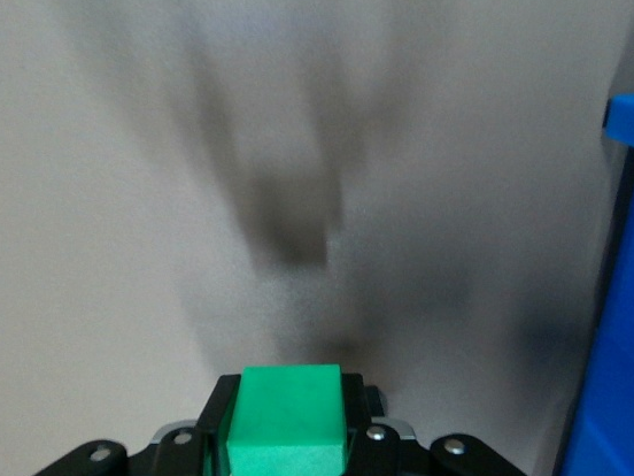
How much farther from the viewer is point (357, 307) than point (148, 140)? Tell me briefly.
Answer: 4.3 cm.
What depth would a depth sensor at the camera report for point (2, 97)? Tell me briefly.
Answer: Its depth is about 16.7 cm.
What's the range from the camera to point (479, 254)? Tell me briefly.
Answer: About 21.2 cm.
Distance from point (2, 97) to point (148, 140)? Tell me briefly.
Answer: Looks like 5.5 cm.
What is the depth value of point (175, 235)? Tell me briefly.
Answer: It's about 19.8 cm away.
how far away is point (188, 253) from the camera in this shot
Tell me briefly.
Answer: It's roughly 20.2 cm from the lens.
